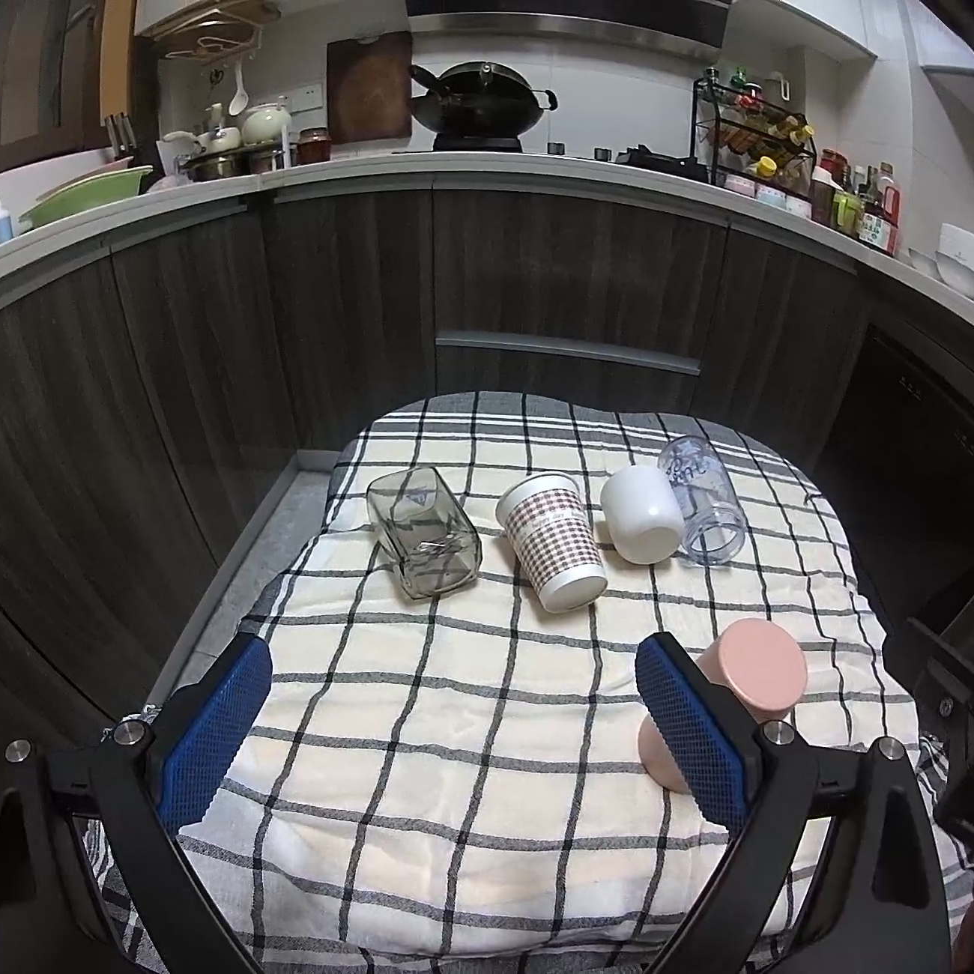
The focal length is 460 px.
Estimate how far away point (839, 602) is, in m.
0.324
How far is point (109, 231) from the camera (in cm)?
41.7
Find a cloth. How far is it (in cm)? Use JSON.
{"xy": [435, 793], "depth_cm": 23.5}
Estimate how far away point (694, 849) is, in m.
0.192
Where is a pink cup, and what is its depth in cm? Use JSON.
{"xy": [751, 657], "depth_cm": 18.6}
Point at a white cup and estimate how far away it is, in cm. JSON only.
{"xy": [643, 515], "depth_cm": 34.6}
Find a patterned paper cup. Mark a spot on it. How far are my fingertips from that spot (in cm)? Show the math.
Where the fingertips would meet: pixel (452, 628), depth ~ 13.1 cm
Patterned paper cup: pixel (543, 515), depth ~ 33.7 cm
Forward = object depth - fingertip depth = 33.7 - 13.1 = 20.6 cm
Right of the fingertips ~ 6.7 cm
Down from the fingertips ~ -2.9 cm
Straight-line distance = sqrt(forward**2 + right**2 + down**2) = sqrt(20.6**2 + 6.7**2 + (-2.9)**2) = 21.9 cm
